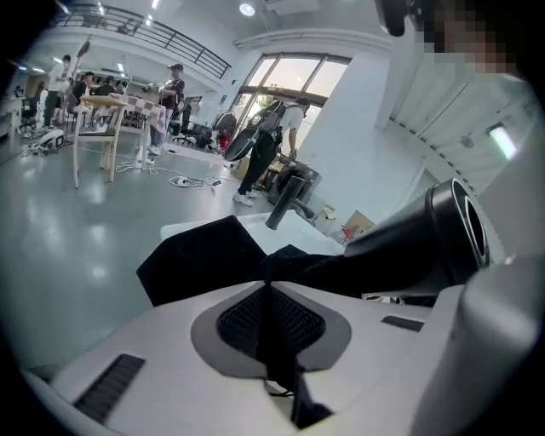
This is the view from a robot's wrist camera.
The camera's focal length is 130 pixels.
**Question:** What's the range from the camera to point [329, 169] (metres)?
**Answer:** ~2.403 metres

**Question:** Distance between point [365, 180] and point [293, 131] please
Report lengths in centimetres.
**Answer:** ~174.6 centimetres

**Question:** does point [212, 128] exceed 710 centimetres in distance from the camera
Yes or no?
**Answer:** No

